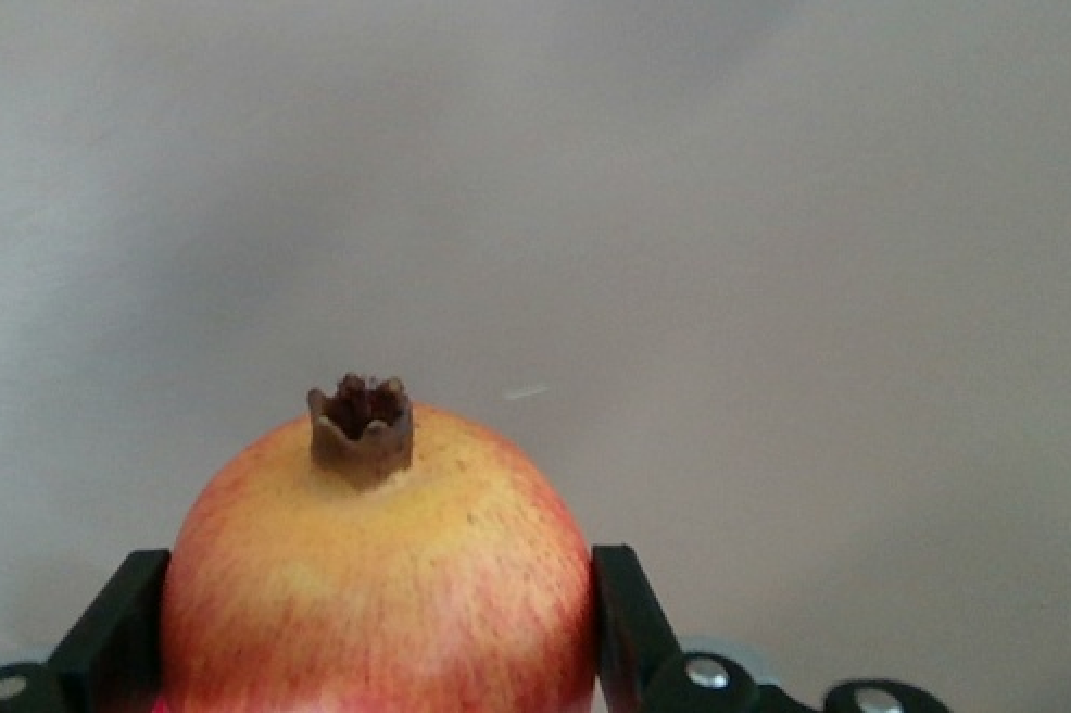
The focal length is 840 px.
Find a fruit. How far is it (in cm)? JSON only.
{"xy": [376, 596], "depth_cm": 12.4}
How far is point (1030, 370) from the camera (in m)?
0.406
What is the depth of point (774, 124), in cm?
35.2
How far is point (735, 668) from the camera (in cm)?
10.8
